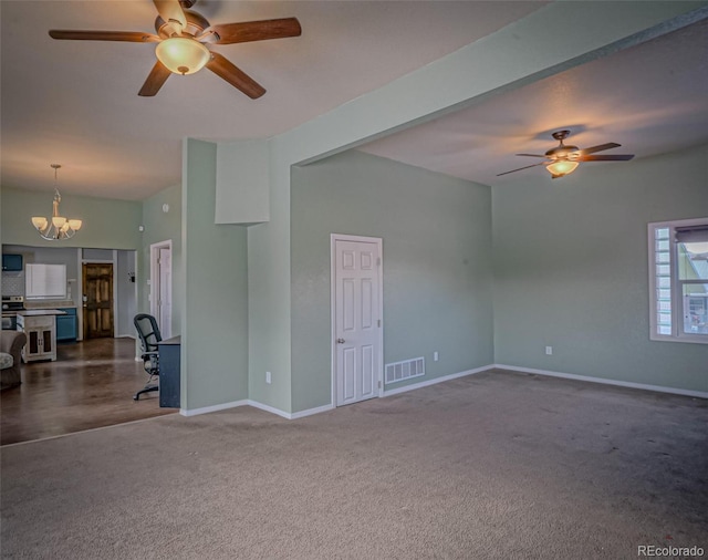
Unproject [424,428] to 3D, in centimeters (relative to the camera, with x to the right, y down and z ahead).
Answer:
(67, 142, 423)

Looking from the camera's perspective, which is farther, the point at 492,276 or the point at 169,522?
the point at 492,276

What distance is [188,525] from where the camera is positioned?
2568 millimetres

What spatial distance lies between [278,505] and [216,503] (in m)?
0.40

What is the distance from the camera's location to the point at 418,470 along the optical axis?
329 cm

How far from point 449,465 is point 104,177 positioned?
6.17m

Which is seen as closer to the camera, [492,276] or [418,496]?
[418,496]

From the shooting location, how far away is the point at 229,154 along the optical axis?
4.99 meters

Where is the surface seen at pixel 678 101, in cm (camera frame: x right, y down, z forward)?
(284, -156, 388)

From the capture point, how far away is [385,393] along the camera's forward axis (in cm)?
545

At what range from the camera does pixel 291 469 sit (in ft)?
10.9

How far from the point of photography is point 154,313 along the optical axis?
7.66 meters

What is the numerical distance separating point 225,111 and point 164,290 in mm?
4337

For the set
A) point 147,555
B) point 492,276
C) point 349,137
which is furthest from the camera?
point 492,276

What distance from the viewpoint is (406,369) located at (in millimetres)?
5758

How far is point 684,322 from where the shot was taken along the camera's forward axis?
215 inches

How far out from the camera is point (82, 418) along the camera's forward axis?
180 inches

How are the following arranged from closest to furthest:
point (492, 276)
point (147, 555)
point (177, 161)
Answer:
point (147, 555) → point (177, 161) → point (492, 276)

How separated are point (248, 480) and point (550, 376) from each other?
491cm

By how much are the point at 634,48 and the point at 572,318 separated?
417cm

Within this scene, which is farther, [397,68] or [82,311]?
[82,311]

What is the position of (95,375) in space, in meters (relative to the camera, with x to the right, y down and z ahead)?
(-3.91, 1.45, 6.72)

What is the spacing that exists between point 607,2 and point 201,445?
418 centimetres
